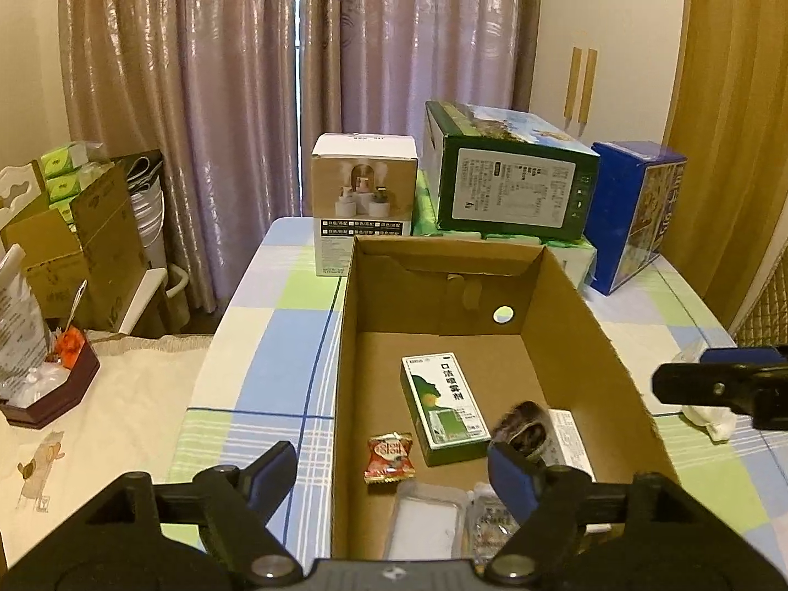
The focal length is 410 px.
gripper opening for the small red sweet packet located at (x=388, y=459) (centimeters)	3.4
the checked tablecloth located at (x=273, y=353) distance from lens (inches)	18.1
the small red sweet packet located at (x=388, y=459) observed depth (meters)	0.335
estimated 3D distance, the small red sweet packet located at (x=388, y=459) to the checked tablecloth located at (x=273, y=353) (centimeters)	20.2
